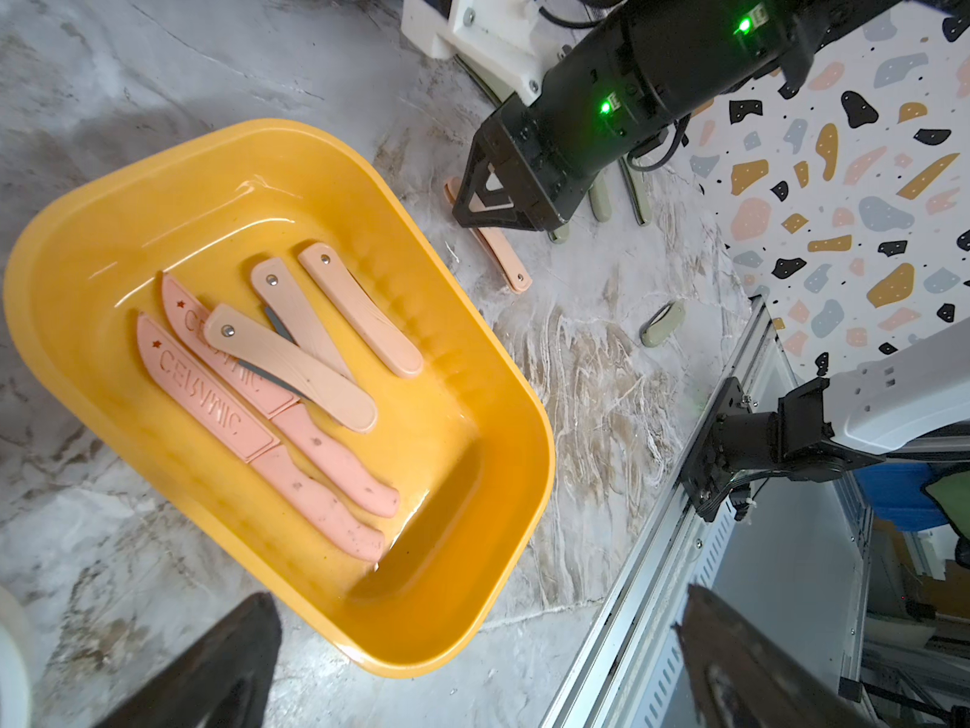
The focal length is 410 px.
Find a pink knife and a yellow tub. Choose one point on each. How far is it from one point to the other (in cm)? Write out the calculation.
Pink knife: pixel (180, 375), depth: about 20.3 cm
Yellow tub: pixel (229, 201), depth: about 21.1 cm
Offset in the image plane: about 8.6 cm
Depth offset = 21.1 - 20.3 = 0.8 cm
Straight-line distance = sqrt(offset in the image plane^2 + depth offset^2) = sqrt(8.6^2 + 0.8^2) = 8.6 cm
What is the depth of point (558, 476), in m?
0.352
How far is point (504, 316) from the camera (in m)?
0.343
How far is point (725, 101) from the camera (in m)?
0.576
